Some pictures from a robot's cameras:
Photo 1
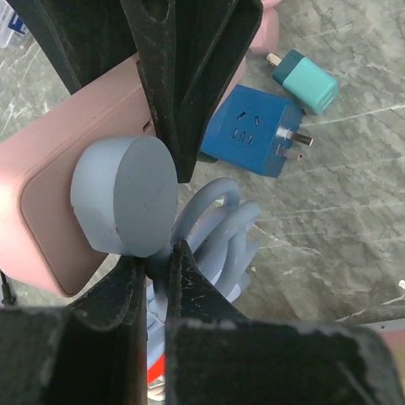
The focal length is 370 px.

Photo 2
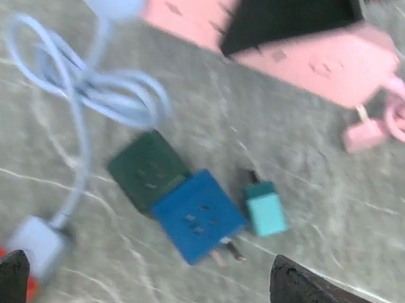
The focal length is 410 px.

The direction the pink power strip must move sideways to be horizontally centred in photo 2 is left.
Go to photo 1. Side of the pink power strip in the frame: left.
